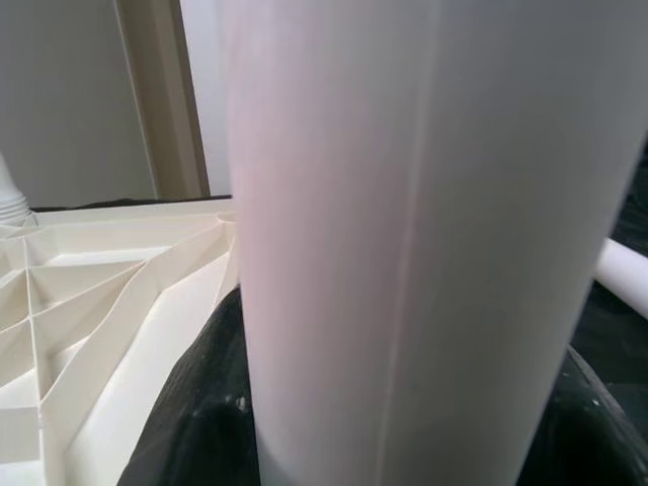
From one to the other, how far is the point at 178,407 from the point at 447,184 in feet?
0.155

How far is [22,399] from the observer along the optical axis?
25.1 cm

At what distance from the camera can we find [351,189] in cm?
4.9

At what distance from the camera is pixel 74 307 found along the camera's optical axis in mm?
310

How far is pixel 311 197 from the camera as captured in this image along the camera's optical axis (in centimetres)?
5.1

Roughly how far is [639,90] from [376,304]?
0.040 meters

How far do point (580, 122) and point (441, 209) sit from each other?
1.8 centimetres

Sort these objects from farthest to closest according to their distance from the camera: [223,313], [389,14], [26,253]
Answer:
[26,253] → [223,313] → [389,14]

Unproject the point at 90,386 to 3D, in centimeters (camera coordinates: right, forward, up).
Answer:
(-14.7, 25.6, -9.3)

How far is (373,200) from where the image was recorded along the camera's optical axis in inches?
1.94

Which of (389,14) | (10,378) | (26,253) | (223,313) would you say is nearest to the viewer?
(389,14)

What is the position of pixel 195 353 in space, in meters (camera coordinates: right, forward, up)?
(-0.020, 0.064, -0.018)

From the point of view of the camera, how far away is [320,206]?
5.1 cm

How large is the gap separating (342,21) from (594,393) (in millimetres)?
65

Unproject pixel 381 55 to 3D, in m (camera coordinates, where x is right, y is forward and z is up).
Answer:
(0.006, 0.043, 0.020)

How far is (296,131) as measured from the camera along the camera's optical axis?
1.94 inches

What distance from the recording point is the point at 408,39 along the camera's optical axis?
0.139 ft

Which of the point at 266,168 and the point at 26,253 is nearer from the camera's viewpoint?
the point at 266,168

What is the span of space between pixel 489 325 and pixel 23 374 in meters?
0.332

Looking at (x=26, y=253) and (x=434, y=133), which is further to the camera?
(x=26, y=253)

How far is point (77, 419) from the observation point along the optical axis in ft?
0.761

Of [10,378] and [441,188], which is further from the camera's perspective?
[10,378]

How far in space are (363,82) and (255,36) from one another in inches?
0.56
